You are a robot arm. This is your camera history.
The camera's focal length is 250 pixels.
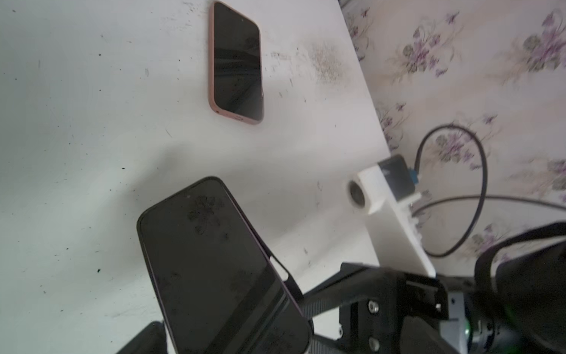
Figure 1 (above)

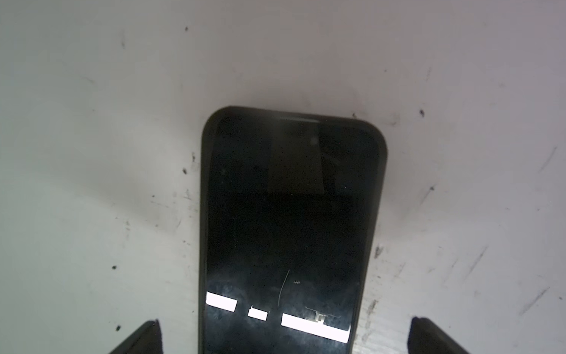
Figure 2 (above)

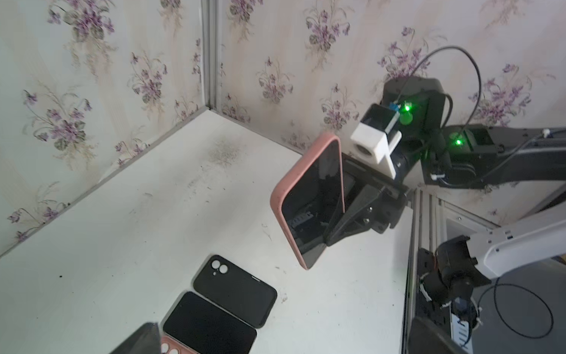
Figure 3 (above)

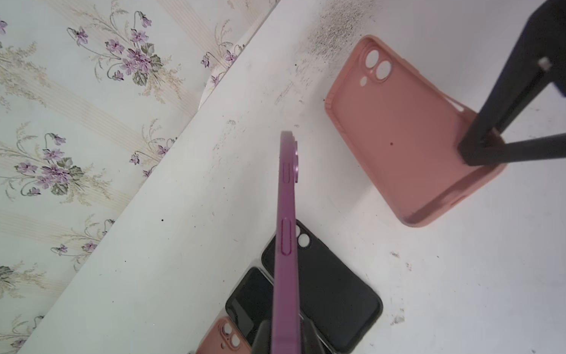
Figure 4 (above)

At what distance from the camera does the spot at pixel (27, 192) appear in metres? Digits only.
0.438
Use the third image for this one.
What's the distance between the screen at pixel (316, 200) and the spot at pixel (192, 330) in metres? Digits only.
0.349
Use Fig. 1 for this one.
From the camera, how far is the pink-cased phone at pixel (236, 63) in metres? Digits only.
0.342
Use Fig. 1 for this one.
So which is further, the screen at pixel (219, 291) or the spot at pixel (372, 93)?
spot at pixel (372, 93)
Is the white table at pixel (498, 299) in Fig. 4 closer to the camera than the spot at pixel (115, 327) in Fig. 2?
No
